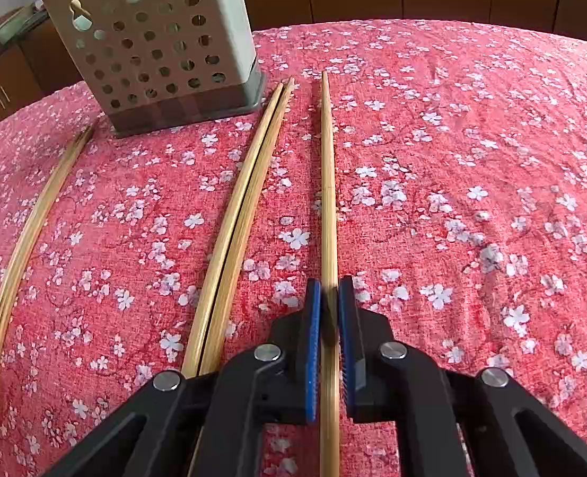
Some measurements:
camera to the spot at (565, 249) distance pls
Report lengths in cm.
~11.4 centimeters

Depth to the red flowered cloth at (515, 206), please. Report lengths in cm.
~13.3 centimeters

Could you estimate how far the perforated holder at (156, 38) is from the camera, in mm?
~162 millimeters

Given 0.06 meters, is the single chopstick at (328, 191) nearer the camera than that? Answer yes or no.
no

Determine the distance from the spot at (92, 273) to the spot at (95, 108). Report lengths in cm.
~21.9 centimeters

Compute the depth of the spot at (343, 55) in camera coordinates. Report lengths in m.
~0.238 meters

